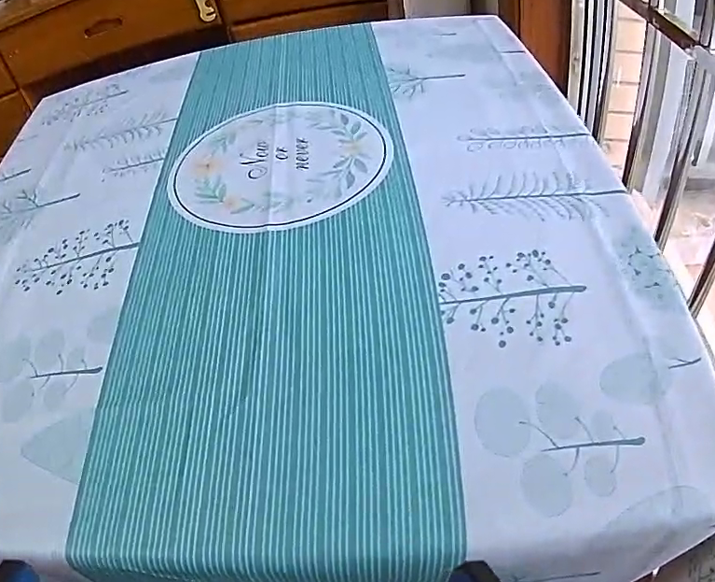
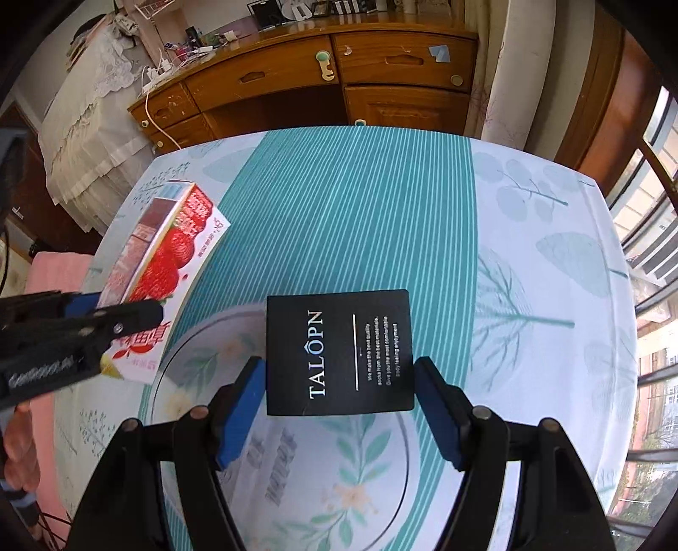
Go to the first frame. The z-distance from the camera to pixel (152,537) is 11 inches.
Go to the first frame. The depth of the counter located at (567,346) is 14 inches.
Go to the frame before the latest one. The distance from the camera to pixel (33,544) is 11 inches.
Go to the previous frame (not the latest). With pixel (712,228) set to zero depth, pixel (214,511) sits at -40 inches.
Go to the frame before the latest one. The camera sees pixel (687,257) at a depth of 50 inches.
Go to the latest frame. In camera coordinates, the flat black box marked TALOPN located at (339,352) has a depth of 5 inches.
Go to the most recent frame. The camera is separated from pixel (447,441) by 3 inches.
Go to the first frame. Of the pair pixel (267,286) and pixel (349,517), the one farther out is pixel (267,286).
